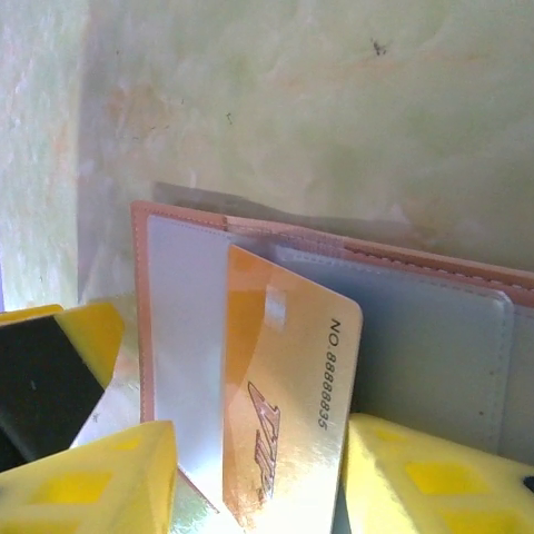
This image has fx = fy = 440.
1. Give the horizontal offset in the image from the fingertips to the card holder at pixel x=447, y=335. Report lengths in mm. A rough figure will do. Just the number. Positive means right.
37
